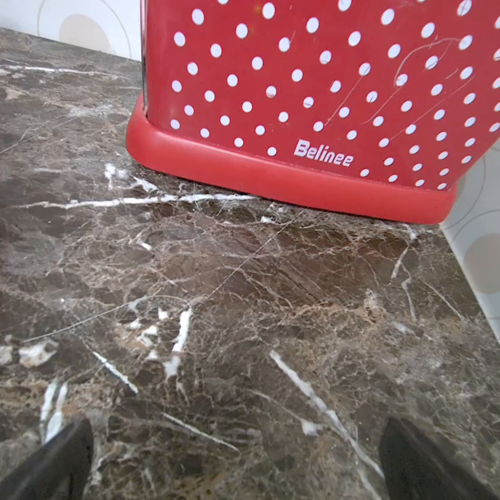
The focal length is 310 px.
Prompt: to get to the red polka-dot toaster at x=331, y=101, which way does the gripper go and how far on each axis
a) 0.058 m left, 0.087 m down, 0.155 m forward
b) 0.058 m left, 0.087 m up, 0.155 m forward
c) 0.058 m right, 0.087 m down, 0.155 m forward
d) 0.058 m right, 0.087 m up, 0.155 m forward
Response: d

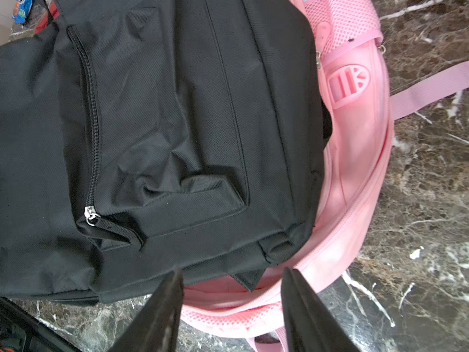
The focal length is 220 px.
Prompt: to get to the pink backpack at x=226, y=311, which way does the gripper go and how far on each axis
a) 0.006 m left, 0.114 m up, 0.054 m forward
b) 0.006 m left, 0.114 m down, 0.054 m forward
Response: b

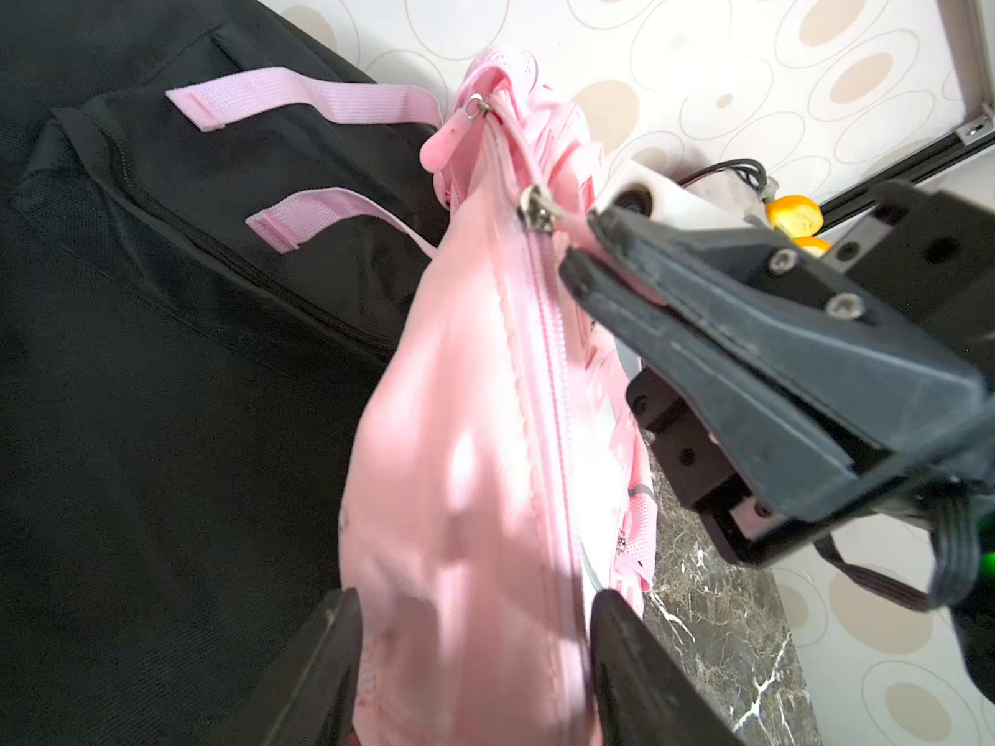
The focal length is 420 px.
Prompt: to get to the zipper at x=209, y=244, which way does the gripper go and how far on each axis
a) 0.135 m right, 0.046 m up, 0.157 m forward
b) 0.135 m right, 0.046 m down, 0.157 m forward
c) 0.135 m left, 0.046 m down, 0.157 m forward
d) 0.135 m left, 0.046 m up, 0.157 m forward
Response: d

